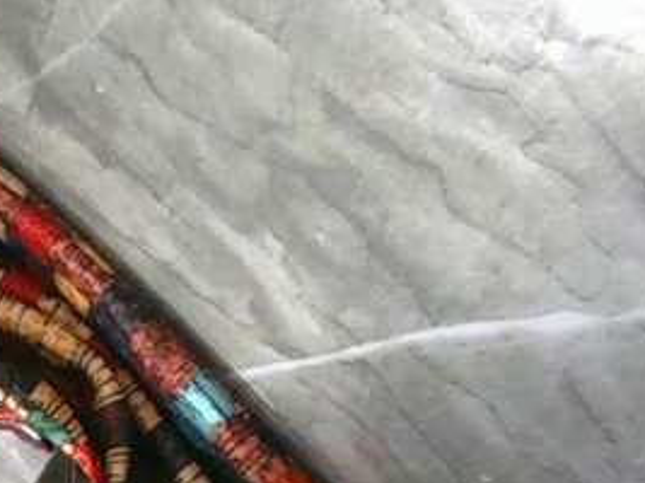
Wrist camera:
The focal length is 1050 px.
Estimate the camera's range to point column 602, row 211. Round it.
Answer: Approximately 3 in.
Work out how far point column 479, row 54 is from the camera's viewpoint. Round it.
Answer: Approximately 3 in.
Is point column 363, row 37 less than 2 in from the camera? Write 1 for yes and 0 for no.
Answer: 0
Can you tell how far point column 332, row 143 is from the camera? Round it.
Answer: Approximately 4 in.
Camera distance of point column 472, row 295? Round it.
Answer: Approximately 3 in.
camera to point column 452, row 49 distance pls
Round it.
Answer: Approximately 3 in.
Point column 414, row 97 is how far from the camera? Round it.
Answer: Approximately 3 in.
